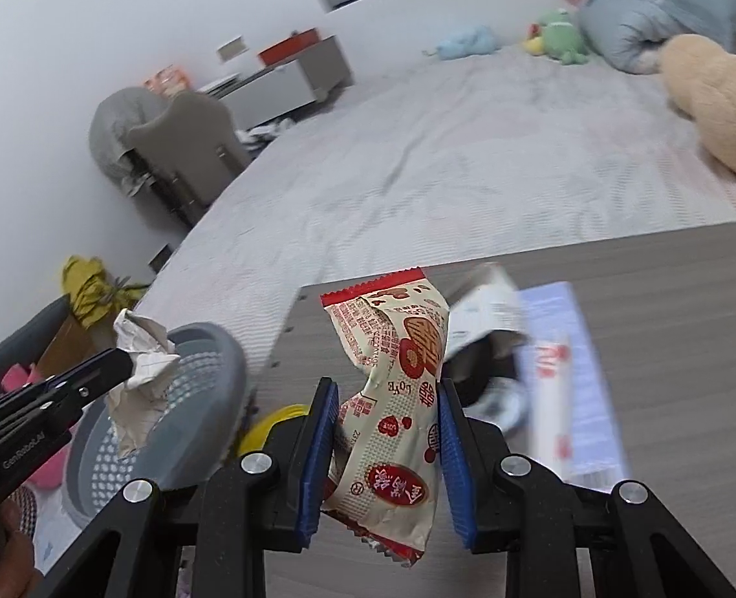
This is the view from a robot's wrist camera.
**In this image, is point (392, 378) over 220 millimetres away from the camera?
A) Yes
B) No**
B) No

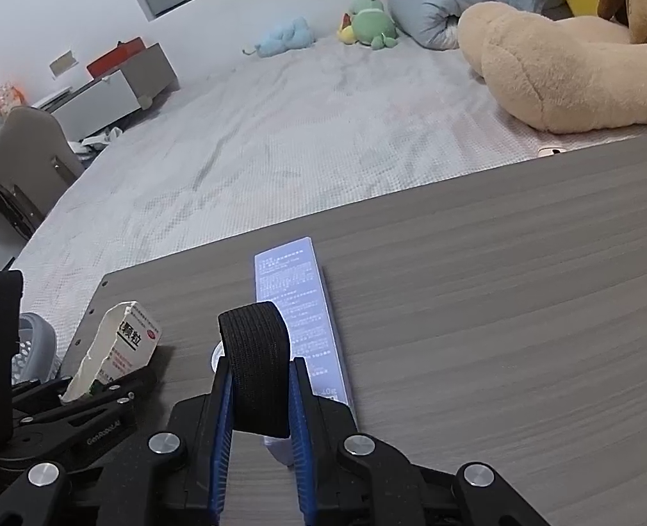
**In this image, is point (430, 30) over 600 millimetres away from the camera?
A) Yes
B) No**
A) Yes

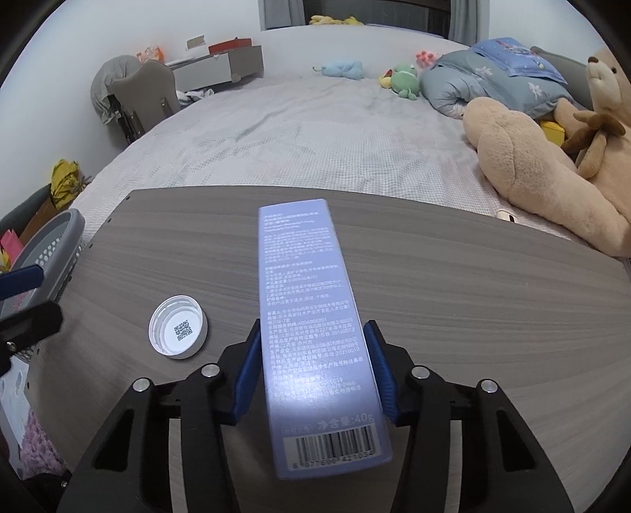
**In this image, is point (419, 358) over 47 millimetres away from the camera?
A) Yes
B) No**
A) Yes

